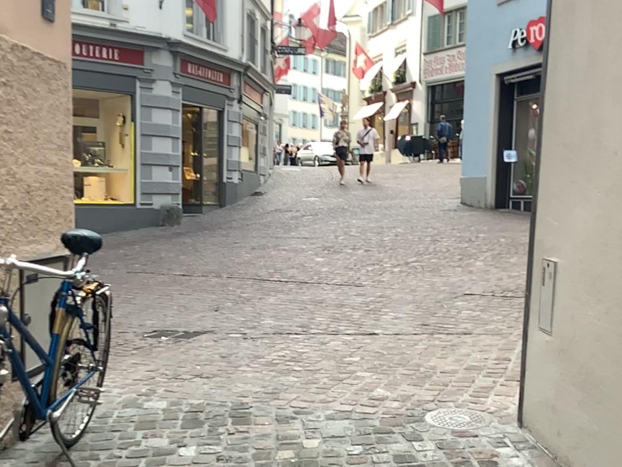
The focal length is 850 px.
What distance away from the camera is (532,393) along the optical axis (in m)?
3.54

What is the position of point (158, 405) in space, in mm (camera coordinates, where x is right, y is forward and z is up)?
(-729, 4048, -825)

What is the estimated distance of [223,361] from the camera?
4774 millimetres

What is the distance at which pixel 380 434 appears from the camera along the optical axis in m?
3.64

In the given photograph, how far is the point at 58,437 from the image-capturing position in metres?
3.40

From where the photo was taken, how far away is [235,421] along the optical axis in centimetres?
382

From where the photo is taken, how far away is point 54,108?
4.25 meters

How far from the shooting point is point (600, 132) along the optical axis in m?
3.00

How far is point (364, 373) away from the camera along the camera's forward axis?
4.52 meters

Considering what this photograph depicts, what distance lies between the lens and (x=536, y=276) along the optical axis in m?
3.56

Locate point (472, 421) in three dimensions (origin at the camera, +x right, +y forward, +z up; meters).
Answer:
(0.71, 3.73, -0.83)
